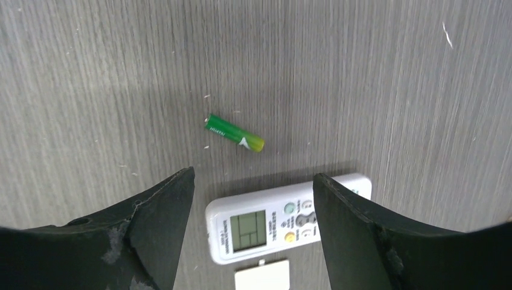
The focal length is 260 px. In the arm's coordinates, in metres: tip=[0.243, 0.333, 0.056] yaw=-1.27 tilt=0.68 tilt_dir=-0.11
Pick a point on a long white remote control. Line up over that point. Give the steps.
Long white remote control: at (260, 222)
Spot straight below the gripper: (235, 154)
Gap right in the image ≈ 0.013 m
Gap up in the image ≈ -0.046 m
Image right, in the arm's axes = (cos(yaw), sin(yaw)) = (cos(-1.27), sin(-1.27)) = (0.296, -0.955)
Image up, in the arm's axes = (-sin(yaw), cos(yaw)) = (0.955, 0.296)
Move = gap right × image right + gap up × image up = 0.013 × (0.296, -0.955) + (-0.046) × (0.955, 0.296) = (-0.040, -0.026) m
Target = tip + move = (0.243, 0.333) + (-0.040, -0.026) = (0.203, 0.307) m
Length of the move = √((-0.040)² + (-0.026)²) = 0.048 m
Lined up before the move (within 0.02 m)? 0.048 ≥ 0.02, so no
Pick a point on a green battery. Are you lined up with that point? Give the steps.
Green battery: at (219, 126)
Spot straight below the gripper: (235, 154)
Gap right in the image ≈ -0.012 m
Gap up in the image ≈ 0.023 m
Image right, in the arm's axes = (cos(yaw), sin(yaw)) = (cos(-1.27), sin(-1.27)) = (0.296, -0.955)
Image up, in the arm's axes = (-sin(yaw), cos(yaw)) = (0.955, 0.296)
Move = gap right × image right + gap up × image up = -0.012 × (0.296, -0.955) + 0.023 × (0.955, 0.296) = (0.018, 0.018) m
Target = tip + move = (0.243, 0.333) + (0.018, 0.018) = (0.261, 0.351) m
Length of the move = √(0.018² + 0.018²) = 0.025 m
Lined up (within 0.02 m)? 0.025 ≥ 0.02, so no
